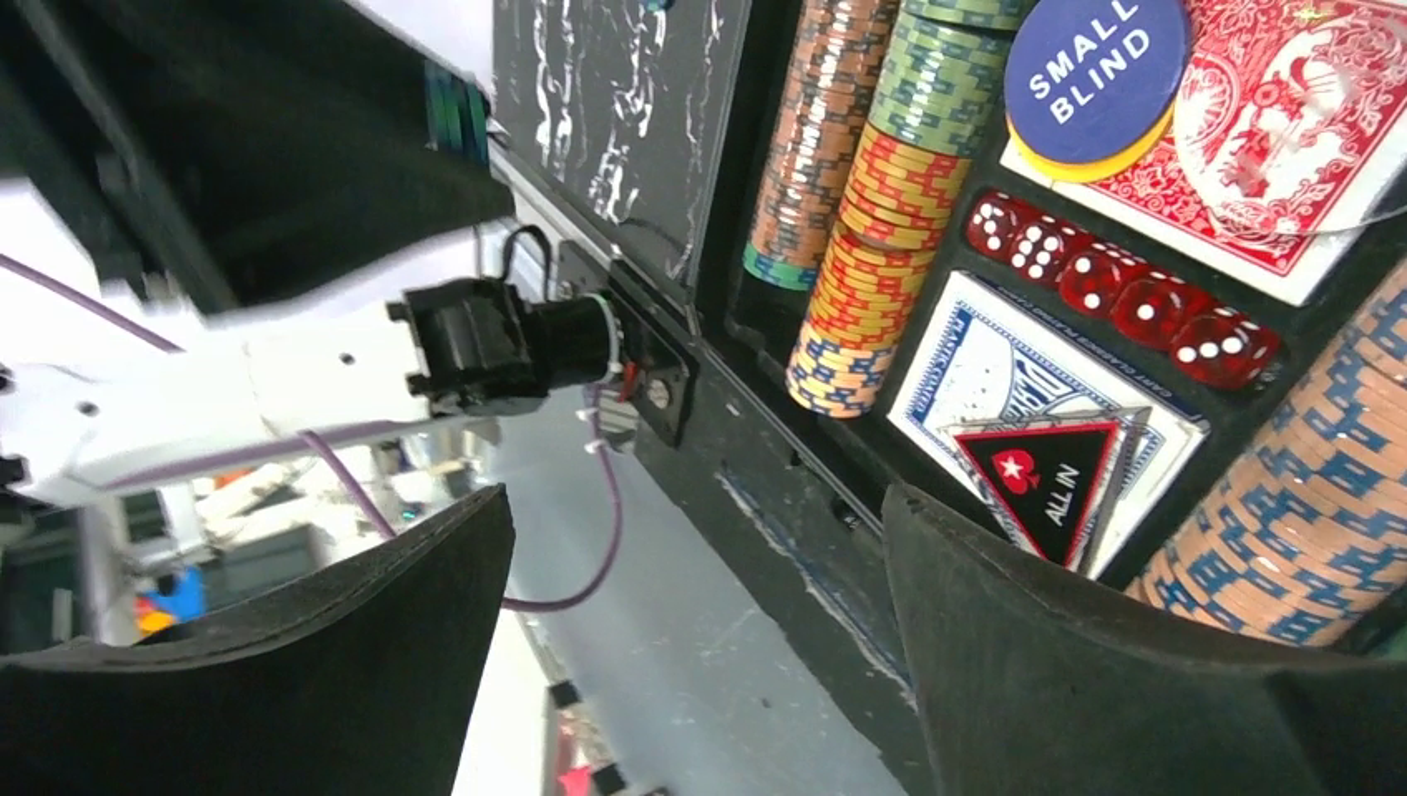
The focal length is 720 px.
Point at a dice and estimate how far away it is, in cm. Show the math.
Location: (1223, 349)
Opposite edges: (1202, 382), (1243, 315)
Size in pixels = sqrt((1243 - 1202)^2 + (382 - 315)^2) = 79 px
Real size ≈ 1.9 cm
Distance = focal length * real size / size in pixels = 720 * 1.9 / 79 = 17.3 cm
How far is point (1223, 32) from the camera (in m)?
0.164
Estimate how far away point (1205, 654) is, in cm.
6.1
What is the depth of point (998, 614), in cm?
8.9
